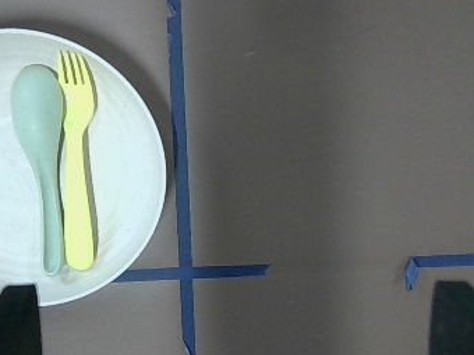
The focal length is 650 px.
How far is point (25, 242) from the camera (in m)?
0.487
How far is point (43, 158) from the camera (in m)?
0.453
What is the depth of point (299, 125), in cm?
46.2
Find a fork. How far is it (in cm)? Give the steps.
Pixel: (74, 78)
Endpoints: (75, 53), (83, 270)
Size in pixels = sqrt((83 - 75)**2 + (270 - 53)**2) = 217 px
True size ~ 15.7 cm
Distance from the camera = focal length * true size / size in pixels = 650 * 15.7 / 217 = 47.0 cm
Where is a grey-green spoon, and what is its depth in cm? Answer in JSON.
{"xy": [38, 102], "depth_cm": 44.1}
